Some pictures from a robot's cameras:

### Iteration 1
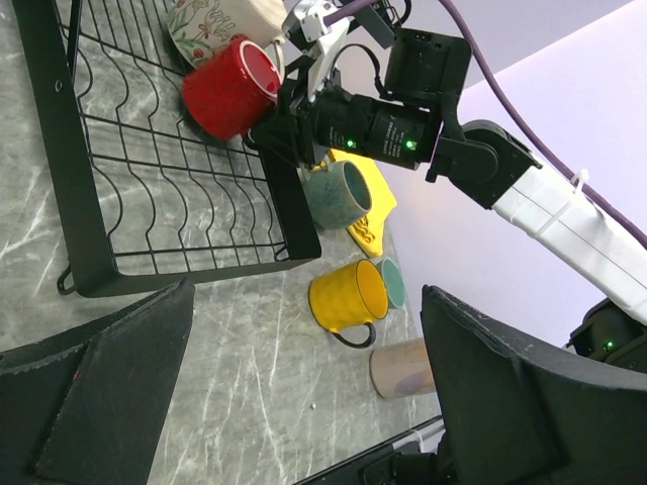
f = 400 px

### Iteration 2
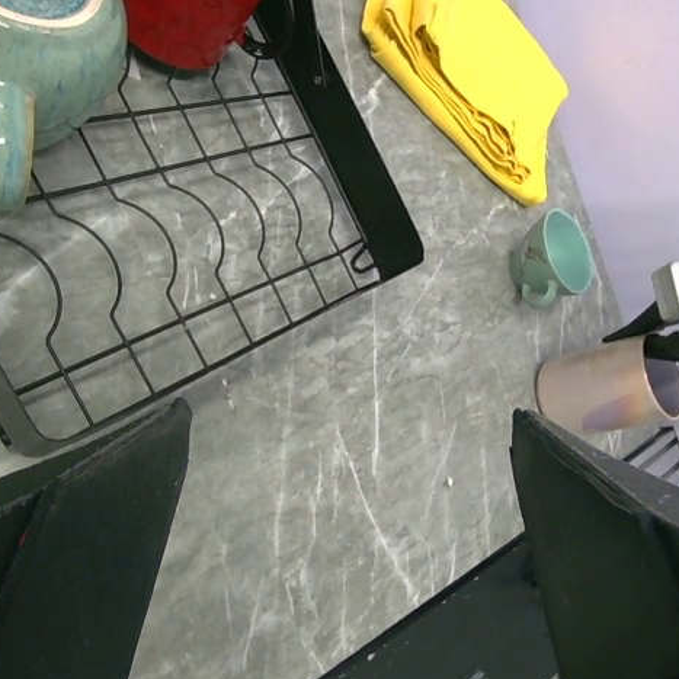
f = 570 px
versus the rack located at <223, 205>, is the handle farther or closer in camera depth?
closer
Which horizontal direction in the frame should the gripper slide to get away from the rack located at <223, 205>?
right
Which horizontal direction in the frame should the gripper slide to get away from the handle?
right
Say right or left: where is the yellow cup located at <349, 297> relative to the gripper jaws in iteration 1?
right
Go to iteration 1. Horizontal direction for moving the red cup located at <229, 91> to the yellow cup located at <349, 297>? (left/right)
right
